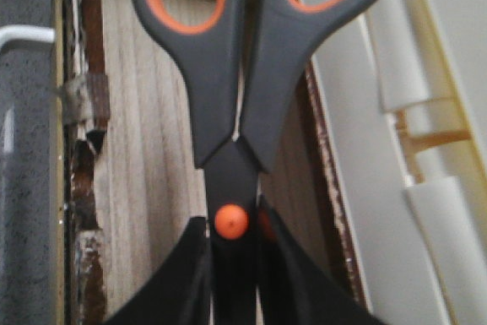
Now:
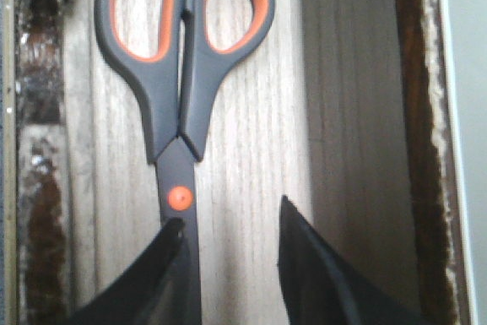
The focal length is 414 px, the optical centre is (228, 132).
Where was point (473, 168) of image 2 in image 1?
[357, 238]
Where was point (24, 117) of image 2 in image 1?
[76, 226]
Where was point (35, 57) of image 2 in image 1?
[79, 188]
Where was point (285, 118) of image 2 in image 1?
hidden
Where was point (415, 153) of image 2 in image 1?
[324, 231]
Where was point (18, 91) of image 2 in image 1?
[65, 209]
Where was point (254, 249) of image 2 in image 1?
hidden
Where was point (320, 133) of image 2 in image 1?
hidden
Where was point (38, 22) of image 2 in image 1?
[82, 166]
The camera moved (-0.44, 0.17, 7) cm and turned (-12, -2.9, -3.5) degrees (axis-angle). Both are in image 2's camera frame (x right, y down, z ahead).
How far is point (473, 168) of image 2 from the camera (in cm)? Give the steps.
In image 1: (357, 238)
Lens distortion: small
With the camera's turn undone = (357, 238) rotated by (12, 2.9, 3.5) degrees = (372, 158)
Parallax in x = 372 − 473 = -101 px
Pixels from centre = 372 − 228 = 144 px
Depth = (focal length × move right − pixels from centre × move ahead) ÷ parallax = (414 × (-0.44) − 144 × 7) ÷ (-101) = (-182.16 − 1008) ÷ (-101) = -1190.16 ÷ (-101) = 11.8 cm
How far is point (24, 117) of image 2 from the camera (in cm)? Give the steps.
In image 1: (76, 226)
Lens distortion: small
With the camera's turn undone = (76, 226) rotated by (12, 2.9, 3.5) degrees = (100, 129)
Parallax in x = 100 − 24 = 76 px
Pixels from centre = 100 − 228 = -128 px
Depth = (focal length × move right − pixels from centre × move ahead) ÷ parallax = (414 × (-0.44) − (-128) × 7) ÷ 76 = (-182.16 − (-896)) ÷ 76 = 713.84 ÷ 76 = 9.4 cm
